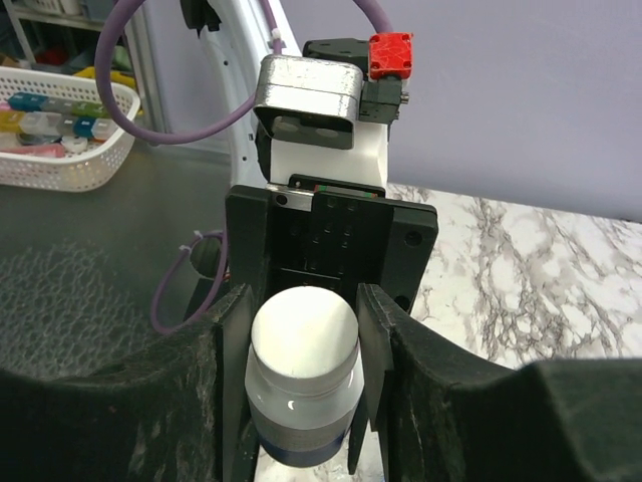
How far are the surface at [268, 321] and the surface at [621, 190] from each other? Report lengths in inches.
about 36.2 in

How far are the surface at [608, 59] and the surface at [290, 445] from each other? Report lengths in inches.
about 29.8 in

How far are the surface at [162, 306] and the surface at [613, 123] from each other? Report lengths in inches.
about 31.9 in

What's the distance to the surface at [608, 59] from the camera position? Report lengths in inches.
about 24.5 in

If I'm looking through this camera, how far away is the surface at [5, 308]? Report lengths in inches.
about 19.6 in

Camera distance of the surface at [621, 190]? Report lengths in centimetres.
about 79.8 cm

